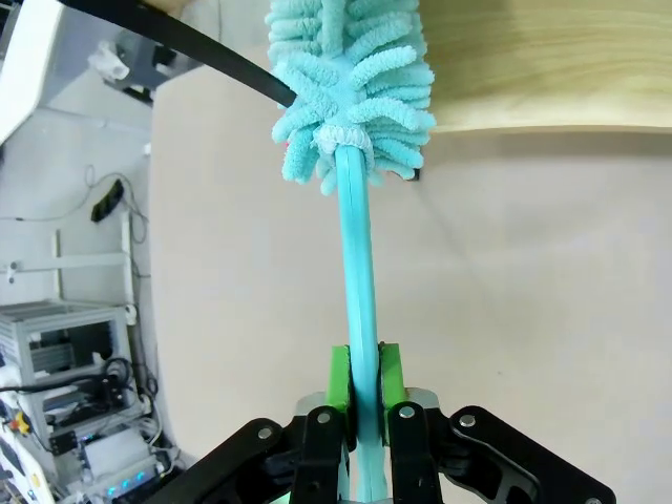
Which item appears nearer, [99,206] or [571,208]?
[571,208]

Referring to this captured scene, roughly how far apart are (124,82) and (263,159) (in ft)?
4.45

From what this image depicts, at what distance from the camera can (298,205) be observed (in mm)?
433

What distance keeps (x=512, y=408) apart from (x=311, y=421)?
0.33 m

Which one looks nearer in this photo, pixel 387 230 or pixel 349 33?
pixel 349 33

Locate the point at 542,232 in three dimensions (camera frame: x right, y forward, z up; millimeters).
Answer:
(195, 333, 24)

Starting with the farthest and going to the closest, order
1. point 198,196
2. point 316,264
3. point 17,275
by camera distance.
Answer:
point 17,275
point 198,196
point 316,264

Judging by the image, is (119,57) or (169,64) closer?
(119,57)

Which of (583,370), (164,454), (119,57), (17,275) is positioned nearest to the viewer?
(583,370)

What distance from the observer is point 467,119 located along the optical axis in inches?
8.04

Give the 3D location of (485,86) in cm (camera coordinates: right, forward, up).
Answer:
(8.6, 19.8, 10.1)

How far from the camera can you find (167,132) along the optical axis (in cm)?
51.5

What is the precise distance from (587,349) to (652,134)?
0.23 meters

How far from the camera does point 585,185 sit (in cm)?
31.3

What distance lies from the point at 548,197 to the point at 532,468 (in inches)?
12.38

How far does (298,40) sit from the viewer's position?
0.444ft

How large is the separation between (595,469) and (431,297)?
283 mm

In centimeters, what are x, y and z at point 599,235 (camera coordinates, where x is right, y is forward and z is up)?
(25.0, 30.9, 2.1)

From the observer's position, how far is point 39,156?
243.4 cm

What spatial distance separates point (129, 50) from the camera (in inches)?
51.15

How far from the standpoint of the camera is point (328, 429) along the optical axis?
9.7 cm

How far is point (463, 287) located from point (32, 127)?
12.798ft

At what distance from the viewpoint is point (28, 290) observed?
2.29 metres
